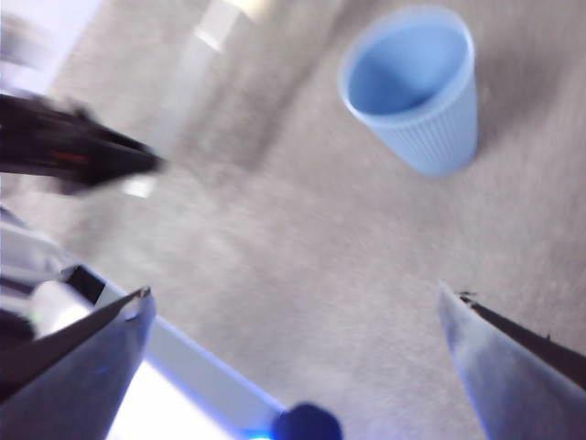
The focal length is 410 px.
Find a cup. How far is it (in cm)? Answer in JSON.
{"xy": [406, 82], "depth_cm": 30.5}
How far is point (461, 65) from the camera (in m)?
0.260
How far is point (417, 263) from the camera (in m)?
0.319
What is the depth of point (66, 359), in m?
0.086
